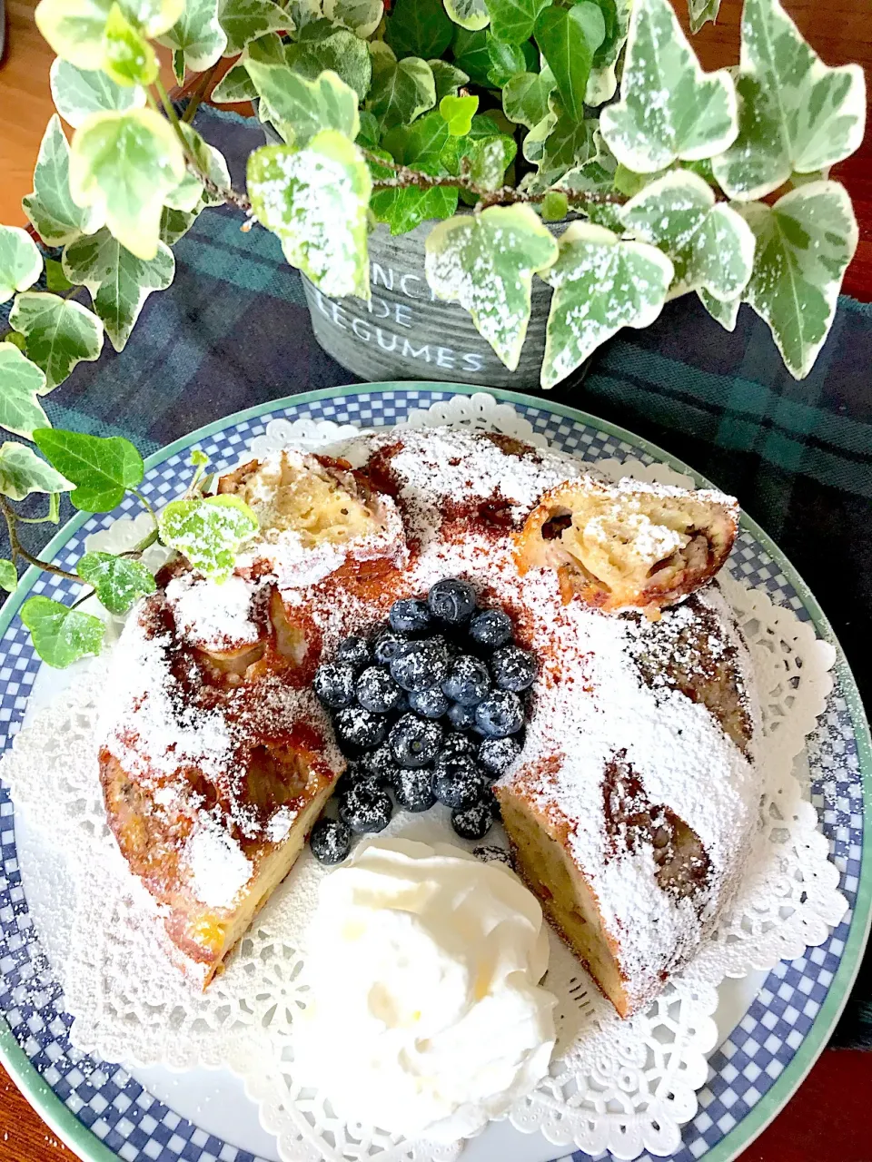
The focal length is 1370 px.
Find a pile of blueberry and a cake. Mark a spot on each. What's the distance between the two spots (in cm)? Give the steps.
Pile of blueberry: at (423, 714), depth ~ 44.8 cm
Cake: at (589, 702), depth ~ 44.1 cm
Difference in the image plane ~ 5.4 cm
Depth difference = 44.8 - 44.1 = 0.7 cm
Straight-line distance = sqrt(difference in the image plane**2 + depth difference**2) = sqrt(5.4**2 + 0.7**2) = 5.4 cm
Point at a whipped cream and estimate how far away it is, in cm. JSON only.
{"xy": [424, 990], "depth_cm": 40.3}
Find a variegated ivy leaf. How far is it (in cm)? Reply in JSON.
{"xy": [801, 268], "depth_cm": 33.3}
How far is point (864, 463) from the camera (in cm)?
56.2
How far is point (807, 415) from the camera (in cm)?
57.4
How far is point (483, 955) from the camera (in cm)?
41.3
